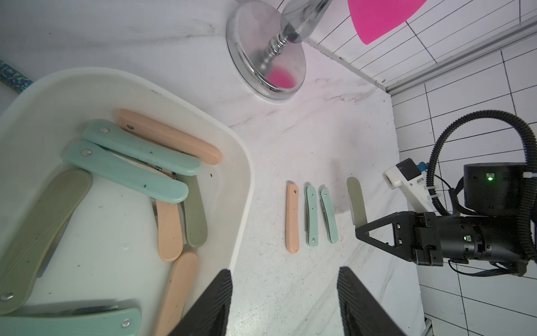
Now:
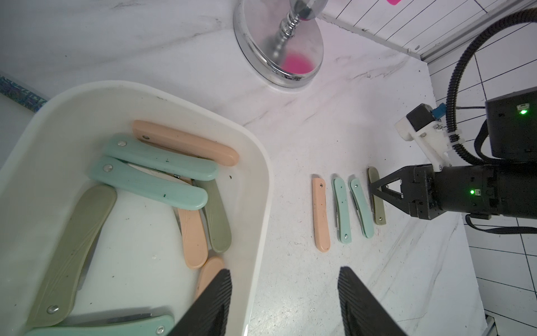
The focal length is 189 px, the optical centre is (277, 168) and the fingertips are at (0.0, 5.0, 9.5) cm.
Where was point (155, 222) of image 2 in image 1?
[130, 213]
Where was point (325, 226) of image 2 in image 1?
[296, 229]
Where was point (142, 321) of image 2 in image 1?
[107, 313]
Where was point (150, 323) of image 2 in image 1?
[115, 316]
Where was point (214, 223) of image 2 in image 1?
[192, 217]
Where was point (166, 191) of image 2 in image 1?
[146, 182]
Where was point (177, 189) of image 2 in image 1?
[158, 181]
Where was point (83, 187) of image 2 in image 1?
[56, 170]
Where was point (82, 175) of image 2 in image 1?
[56, 157]
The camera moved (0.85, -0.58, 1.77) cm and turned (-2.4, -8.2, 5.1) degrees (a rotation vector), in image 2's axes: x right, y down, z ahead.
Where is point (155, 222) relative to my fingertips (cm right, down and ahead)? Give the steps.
In image 1: (130, 213)
Lens distortion: small
With the camera's turn undone = (130, 213) rotated by (2.4, 8.2, -5.1) degrees = (174, 212)
Parallax in x = 174 − 155 = 19 px
Pixels from centre = 174 − 277 = -103 px
Depth = (focal length × move right − pixels from centre × move ahead) ÷ parallax = (189 × 0.85 − (-103) × 1.77) ÷ 19 = (160.65 − (-182.31)) ÷ 19 = 342.96 ÷ 19 = 18.1 cm
Right of the camera ≈ -11.8 cm
Down from the camera ≈ 4.9 cm
From the fingertips = (right, down, depth) − fingertips = (-11.8, 4.9, 18.1) − (0.0, 5.0, 9.5) = (-11.8, -0.1, 8.6) cm
If I closed now, would that point be between the fingertips? no
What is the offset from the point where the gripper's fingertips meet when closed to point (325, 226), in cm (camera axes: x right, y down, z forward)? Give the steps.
In image 1: (296, 229)
Lens distortion: small
With the camera's turn undone = (296, 229) rotated by (2.4, 8.2, -5.1) degrees = (329, 219)
Parallax in y = 219 − 226 = -7 px, too small to triangulate
Depth ≈ 27.4 cm
Right of the camera ≈ 7.0 cm
Down from the camera ≈ 7.8 cm
From the fingertips = (right, down, depth) − fingertips = (7.0, 7.8, 27.4) − (0.0, 5.0, 9.5) = (7.0, 2.8, 17.9) cm
If I closed now, would that point be between the fingertips? no
